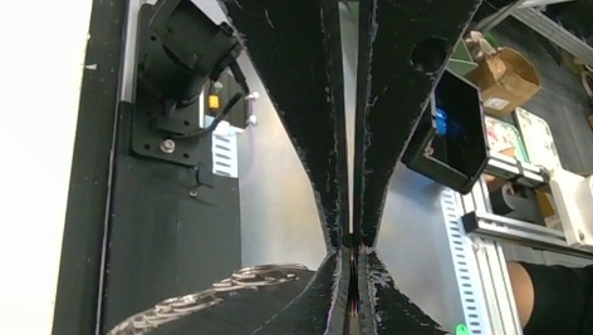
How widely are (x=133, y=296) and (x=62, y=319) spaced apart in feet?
0.194

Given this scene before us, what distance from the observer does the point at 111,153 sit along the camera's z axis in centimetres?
54.6

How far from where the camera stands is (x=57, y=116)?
0.533m

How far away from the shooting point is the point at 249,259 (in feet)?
1.889

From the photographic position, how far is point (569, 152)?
3.208 meters

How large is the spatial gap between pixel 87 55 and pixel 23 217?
18.8 centimetres

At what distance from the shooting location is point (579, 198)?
94.2cm

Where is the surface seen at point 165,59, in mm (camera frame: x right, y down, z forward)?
(-126, -105, 558)

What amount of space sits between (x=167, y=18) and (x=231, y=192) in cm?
18.9

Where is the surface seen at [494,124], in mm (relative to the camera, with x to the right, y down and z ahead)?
(1022, -221, 2719)

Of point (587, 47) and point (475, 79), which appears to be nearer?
point (475, 79)

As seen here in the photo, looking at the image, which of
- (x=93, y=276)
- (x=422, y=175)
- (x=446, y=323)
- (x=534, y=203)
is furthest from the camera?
(x=534, y=203)

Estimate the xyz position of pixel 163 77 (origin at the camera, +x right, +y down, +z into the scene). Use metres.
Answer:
(-0.131, -0.090, 0.572)

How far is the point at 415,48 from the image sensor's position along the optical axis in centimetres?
11.2

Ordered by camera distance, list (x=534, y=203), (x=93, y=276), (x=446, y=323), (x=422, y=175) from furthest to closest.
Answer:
1. (x=534, y=203)
2. (x=422, y=175)
3. (x=446, y=323)
4. (x=93, y=276)

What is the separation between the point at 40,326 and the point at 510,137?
8.809 ft

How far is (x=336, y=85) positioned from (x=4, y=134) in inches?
17.93

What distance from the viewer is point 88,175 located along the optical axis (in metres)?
0.524

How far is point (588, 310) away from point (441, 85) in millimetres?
520

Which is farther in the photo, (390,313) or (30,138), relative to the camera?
(30,138)

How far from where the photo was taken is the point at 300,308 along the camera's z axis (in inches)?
3.85

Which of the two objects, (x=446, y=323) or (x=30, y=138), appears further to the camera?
(x=446, y=323)

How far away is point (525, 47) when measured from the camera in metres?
3.443
